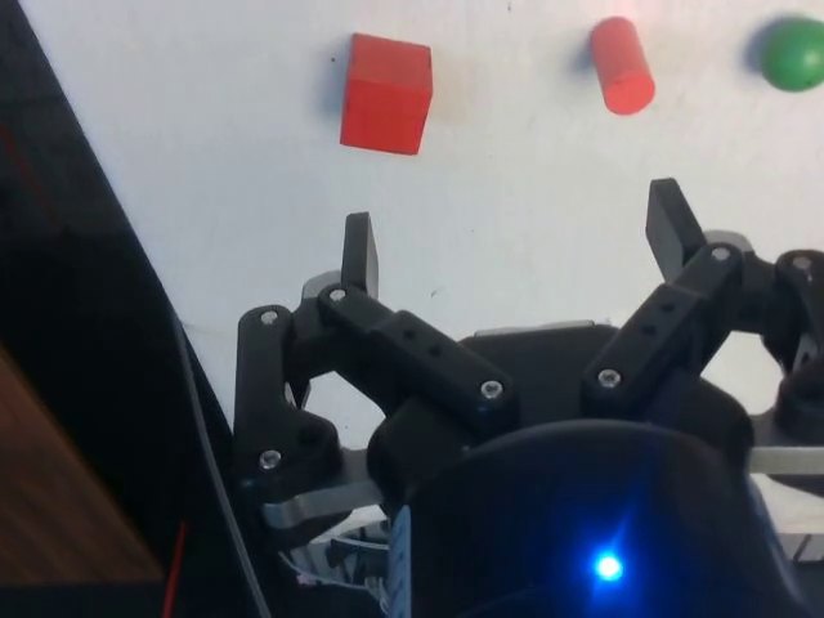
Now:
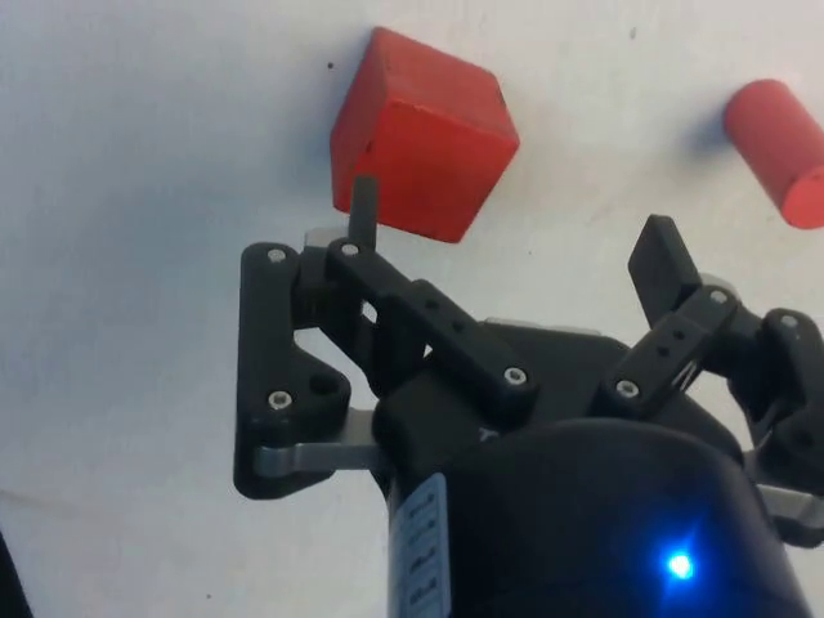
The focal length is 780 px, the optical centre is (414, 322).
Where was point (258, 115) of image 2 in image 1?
[300, 95]
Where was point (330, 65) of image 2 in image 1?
[332, 59]
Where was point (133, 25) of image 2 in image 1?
[222, 58]
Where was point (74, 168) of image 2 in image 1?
[207, 142]
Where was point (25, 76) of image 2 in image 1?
[173, 95]
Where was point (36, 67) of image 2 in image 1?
[178, 90]
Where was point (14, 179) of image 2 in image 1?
[178, 154]
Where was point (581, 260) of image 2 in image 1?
[529, 155]
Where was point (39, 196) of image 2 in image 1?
[192, 161]
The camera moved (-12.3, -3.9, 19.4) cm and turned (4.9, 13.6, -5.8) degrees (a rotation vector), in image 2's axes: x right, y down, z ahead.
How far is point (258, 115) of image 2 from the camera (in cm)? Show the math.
Same point in image 1: (300, 95)
Lens distortion: small
Corrected for the turn = (300, 95) rotated by (-4.9, -13.6, 5.8) degrees = (127, 134)
Parallax in x = 127 - 258 = -131 px
Pixels from centre = 127 - 414 = -287 px
Depth = (focal length * move right - pixels from centre * move ahead) / parallax = (780 * (-12.3) - (-287) * 19.4) / (-131) = (-9594 - (-5567.8)) / (-131) = -4026.2 / (-131) = 30.7 cm
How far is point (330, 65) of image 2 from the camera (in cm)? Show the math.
Same point in image 1: (332, 59)
Lens distortion: small
Corrected for the turn = (332, 59) rotated by (-4.9, -13.6, 5.8) degrees = (166, 104)
Parallax in x = 166 - 330 = -164 px
Pixels from centre = 166 - 414 = -248 px
Depth = (focal length * move right - pixels from centre * move ahead) / parallax = (780 * (-12.3) - (-248) * 19.4) / (-164) = (-9594 - (-4811.2)) / (-164) = -4782.8 / (-164) = 29.2 cm
